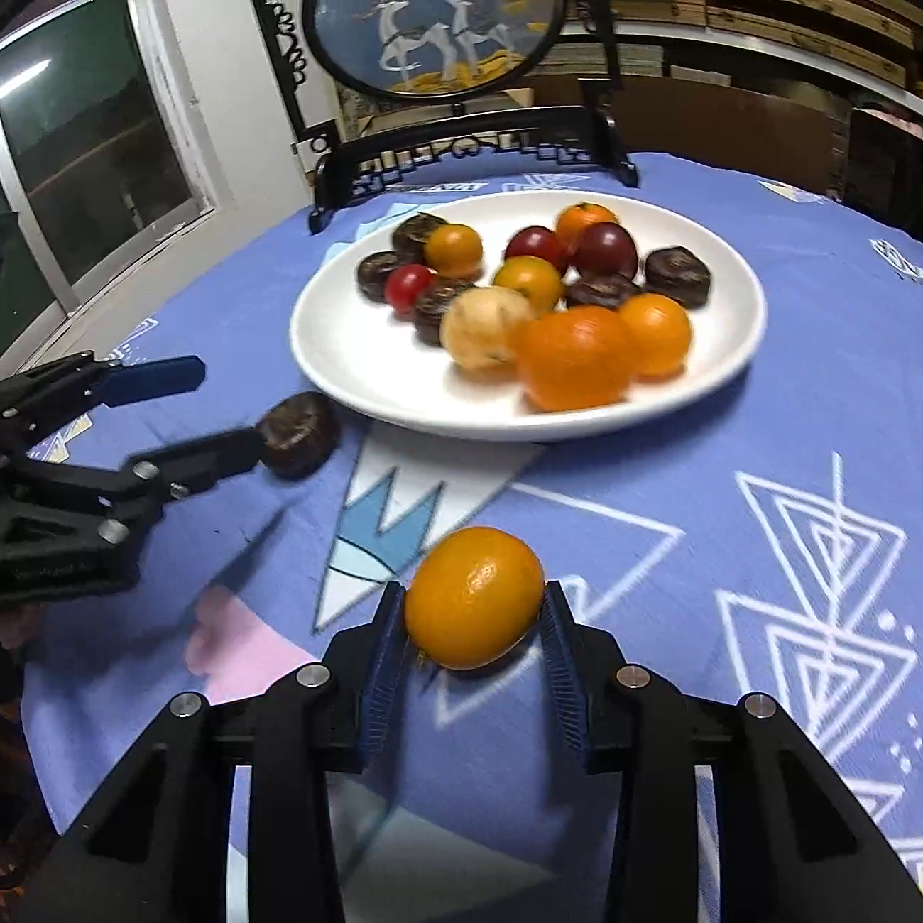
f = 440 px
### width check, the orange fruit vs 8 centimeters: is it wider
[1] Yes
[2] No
2

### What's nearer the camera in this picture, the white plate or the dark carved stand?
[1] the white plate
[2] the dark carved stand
1

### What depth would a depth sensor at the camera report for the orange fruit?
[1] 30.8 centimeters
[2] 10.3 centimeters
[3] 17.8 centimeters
2

